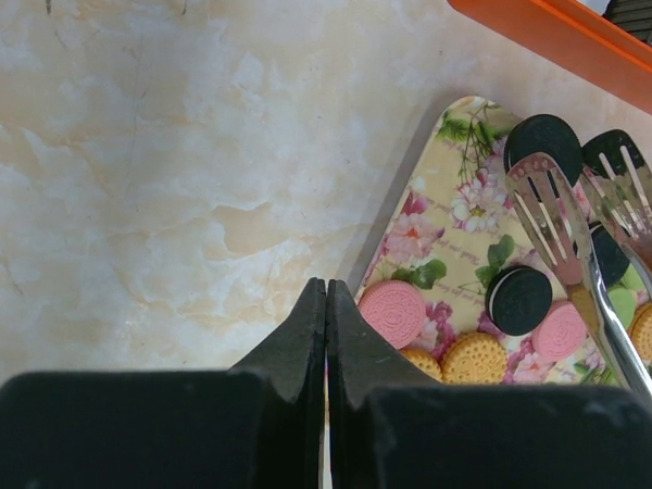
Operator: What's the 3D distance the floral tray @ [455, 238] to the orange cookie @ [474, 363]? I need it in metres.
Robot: 0.084 metres
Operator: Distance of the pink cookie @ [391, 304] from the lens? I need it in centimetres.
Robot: 28.1 centimetres
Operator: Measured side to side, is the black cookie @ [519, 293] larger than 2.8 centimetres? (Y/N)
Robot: Y
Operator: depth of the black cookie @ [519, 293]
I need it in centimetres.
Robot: 30.0 centimetres
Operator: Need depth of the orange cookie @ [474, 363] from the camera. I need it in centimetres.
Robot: 30.5 centimetres
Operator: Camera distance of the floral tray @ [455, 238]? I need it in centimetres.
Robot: 29.1 centimetres
